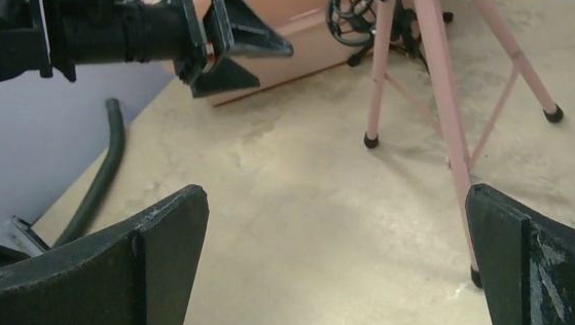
[request] I'd like the distance from the camera to the stand at [432, 27].
[reply] 30.3 centimeters
[request] Please tell me the depth of the black hose at [108, 169] as seen from the camera.
[reply] 78.8 centimeters
[request] Now find how far the black hose at [108, 169] is from the stand at [432, 27].
[reply] 63.7 centimeters
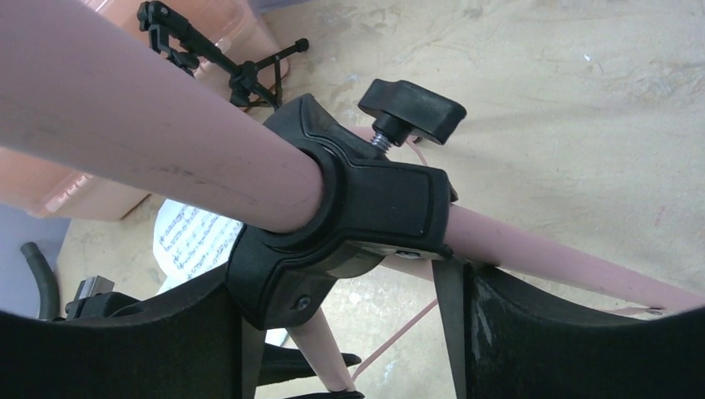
[request] I'd like the distance from the camera to the black tripod hub at [349, 208].
[reply] 9.3 centimeters
[request] Please tell me the depth of the spot at pixel [440, 150] as seen from the camera.
[reply] 38.3 centimeters
[request] Now find how far the spot at pixel [210, 228] is from the spot at pixel [276, 137].
[reply] 44.9 centimeters
